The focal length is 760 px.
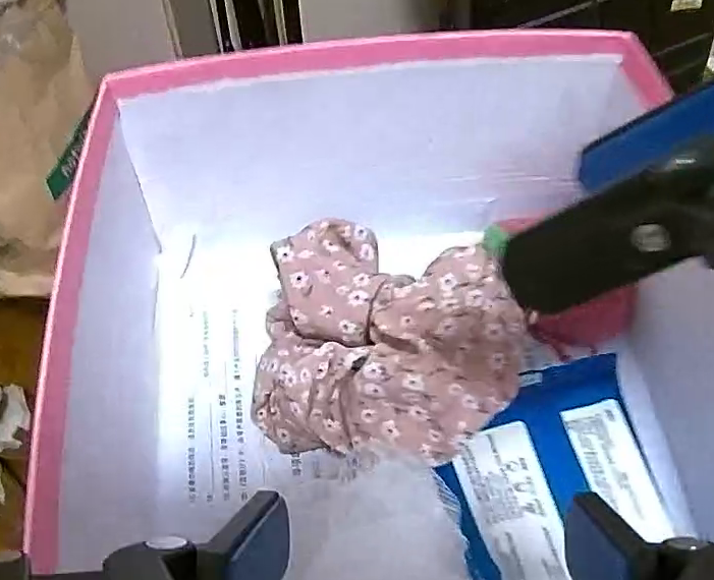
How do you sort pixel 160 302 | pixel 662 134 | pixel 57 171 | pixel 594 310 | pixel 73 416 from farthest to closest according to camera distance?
pixel 57 171
pixel 160 302
pixel 594 310
pixel 73 416
pixel 662 134

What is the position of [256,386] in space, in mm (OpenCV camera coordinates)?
(-39, 36, 288)

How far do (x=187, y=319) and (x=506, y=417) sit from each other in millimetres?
145

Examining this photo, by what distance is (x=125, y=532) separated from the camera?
0.223 m

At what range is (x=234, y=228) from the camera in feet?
1.102

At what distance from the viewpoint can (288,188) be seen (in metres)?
0.320

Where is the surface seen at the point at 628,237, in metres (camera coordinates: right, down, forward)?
(0.044, -0.009, 0.117)

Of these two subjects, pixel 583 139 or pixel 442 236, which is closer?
pixel 583 139

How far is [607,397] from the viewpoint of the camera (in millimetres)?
279

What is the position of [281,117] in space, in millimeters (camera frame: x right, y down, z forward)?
(-30, -68, 292)

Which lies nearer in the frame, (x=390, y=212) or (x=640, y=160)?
(x=640, y=160)

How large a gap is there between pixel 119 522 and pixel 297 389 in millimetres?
78

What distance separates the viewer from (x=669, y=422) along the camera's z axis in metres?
0.263

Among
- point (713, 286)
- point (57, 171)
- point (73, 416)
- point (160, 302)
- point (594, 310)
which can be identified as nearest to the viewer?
point (73, 416)

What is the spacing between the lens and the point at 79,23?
43.51 inches

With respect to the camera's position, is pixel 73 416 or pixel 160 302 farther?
pixel 160 302

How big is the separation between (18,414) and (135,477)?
2.927 ft

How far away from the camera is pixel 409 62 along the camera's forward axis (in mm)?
279

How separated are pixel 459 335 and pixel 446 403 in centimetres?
2.5

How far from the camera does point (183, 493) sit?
0.277m

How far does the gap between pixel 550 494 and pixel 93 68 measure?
3.734ft

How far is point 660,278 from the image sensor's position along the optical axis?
0.269 m

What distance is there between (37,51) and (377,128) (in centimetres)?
78.0
